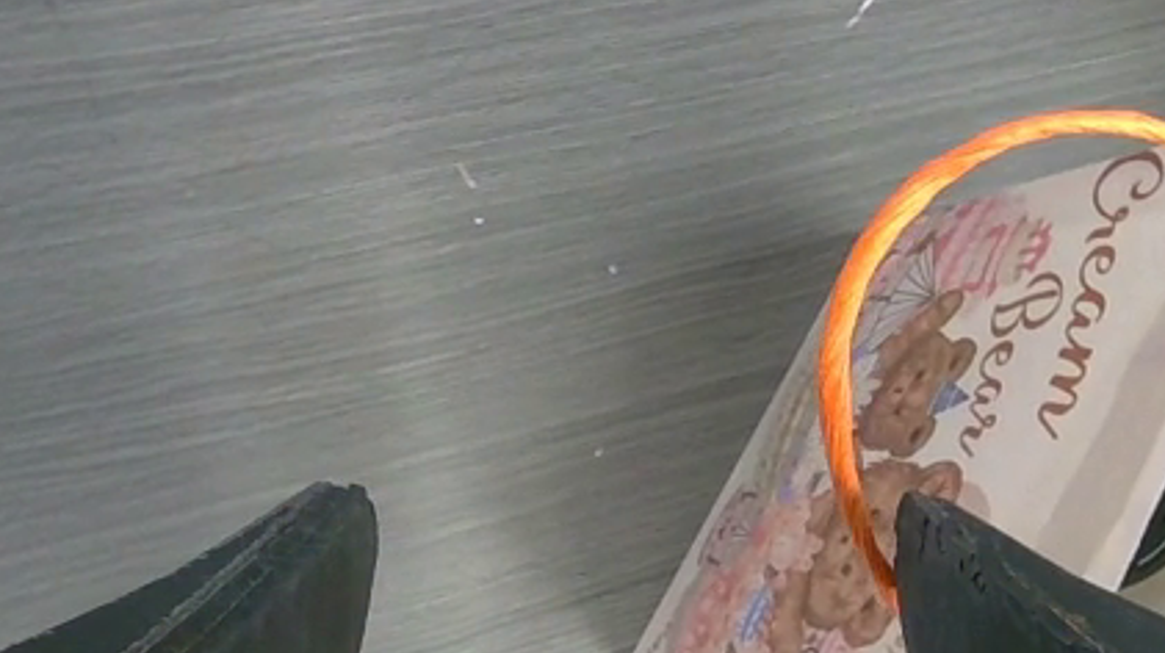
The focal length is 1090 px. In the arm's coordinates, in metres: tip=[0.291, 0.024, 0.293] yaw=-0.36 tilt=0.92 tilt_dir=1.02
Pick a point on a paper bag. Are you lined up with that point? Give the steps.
Paper bag: pixel (1044, 330)
Going straight down, the gripper lands at: (458, 439)
Error right in the picture: about 0.136 m
Error up in the picture: about 0.034 m
Picture right, in the arm's axes = (cos(yaw), sin(yaw)) = (cos(-0.36), sin(-0.36)) = (0.936, -0.352)
Picture up, in the arm's axes = (-sin(yaw), cos(yaw)) = (0.352, 0.936)
Move = error right * picture right + error up * picture up = 0.136 * (0.936, -0.352) + 0.034 * (0.352, 0.936) = (0.139, -0.016) m
Target = tip + move = (0.291, 0.024) + (0.139, -0.016) = (0.430, 0.008) m
Distance to move = sqrt(0.139^2 + (-0.016)^2) = 0.140 m
Lined up (within 0.02 m)? 0.140 >= 0.02, so no
